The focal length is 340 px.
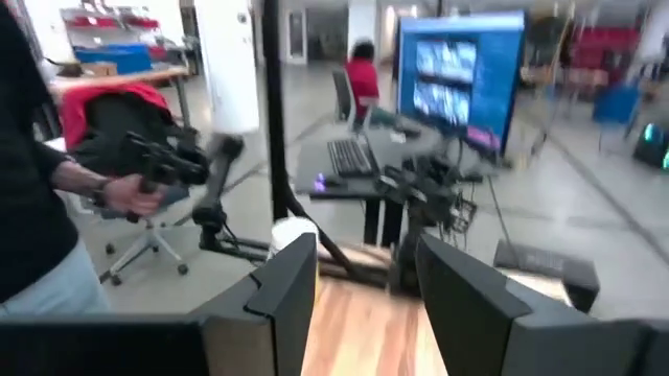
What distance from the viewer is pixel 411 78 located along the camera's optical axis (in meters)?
1.49

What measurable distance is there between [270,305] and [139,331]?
28 millimetres

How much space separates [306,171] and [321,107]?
163.39 inches

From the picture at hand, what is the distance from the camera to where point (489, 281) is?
72 mm

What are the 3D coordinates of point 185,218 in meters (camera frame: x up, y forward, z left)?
(-0.245, 2.781, 1.226)

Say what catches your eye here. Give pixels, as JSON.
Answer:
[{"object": "person", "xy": [38, 209]}]

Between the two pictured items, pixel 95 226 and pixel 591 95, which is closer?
pixel 95 226

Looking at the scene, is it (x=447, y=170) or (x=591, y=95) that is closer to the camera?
(x=447, y=170)

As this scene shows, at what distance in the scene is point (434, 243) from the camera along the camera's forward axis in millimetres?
95

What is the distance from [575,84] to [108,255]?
21.643ft

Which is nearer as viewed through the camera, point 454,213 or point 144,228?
point 454,213

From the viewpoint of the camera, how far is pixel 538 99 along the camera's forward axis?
586.7 cm

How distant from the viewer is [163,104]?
2144 mm

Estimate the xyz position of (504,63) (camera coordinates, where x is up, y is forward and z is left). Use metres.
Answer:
(0.372, 0.996, -0.501)

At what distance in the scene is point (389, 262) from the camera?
3.284 feet

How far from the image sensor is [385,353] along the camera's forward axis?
28.88 inches

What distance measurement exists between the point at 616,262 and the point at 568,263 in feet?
2.42

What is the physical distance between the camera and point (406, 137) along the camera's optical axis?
65.73 inches
